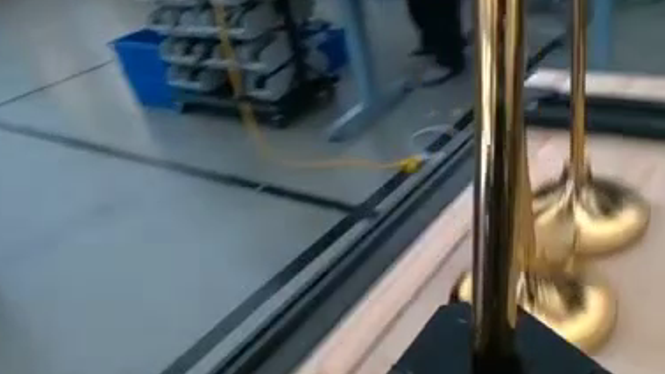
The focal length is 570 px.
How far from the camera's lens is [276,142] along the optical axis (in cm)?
304.9

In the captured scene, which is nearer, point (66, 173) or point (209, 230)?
point (209, 230)

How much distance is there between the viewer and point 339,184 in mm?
2518

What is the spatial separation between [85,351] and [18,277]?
2.206 feet

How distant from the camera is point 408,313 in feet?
1.448

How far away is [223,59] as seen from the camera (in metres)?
3.192

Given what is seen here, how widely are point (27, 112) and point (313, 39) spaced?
2167 mm

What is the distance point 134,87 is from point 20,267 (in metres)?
1.734

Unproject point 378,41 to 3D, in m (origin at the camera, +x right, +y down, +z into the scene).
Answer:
(0.322, -0.971, 3.899)

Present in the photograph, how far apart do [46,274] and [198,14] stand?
1476 millimetres

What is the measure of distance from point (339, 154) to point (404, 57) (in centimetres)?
108.1

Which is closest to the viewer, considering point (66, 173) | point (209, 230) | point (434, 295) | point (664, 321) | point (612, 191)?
point (664, 321)

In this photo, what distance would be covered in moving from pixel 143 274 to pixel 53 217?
0.823 metres

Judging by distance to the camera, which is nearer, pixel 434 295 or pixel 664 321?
pixel 664 321

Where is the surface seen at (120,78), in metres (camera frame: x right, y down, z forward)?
(-1.532, -0.792, 4.603)

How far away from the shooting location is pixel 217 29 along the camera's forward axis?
3.017 meters

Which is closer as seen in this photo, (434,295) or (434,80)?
(434,295)

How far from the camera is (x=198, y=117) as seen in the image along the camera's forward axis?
11.726ft

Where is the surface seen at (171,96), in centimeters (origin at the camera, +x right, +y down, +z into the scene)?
(-94.5, -54.2, 370.8)

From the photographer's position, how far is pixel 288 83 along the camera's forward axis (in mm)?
3228

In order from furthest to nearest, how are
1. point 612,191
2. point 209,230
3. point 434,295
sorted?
point 209,230 > point 434,295 > point 612,191

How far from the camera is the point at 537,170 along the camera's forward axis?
1.918 feet

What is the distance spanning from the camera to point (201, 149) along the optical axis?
3.165m
